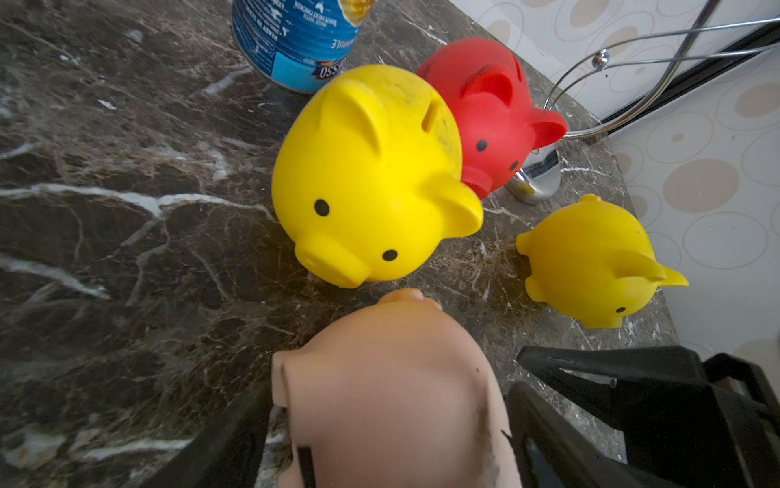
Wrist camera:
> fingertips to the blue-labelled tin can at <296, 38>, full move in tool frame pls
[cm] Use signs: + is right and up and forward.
[-5.8, 11.9, 15.1]
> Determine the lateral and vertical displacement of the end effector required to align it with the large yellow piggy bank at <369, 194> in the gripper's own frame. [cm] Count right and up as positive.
[-0.7, 5.4]
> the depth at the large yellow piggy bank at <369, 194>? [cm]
11.2
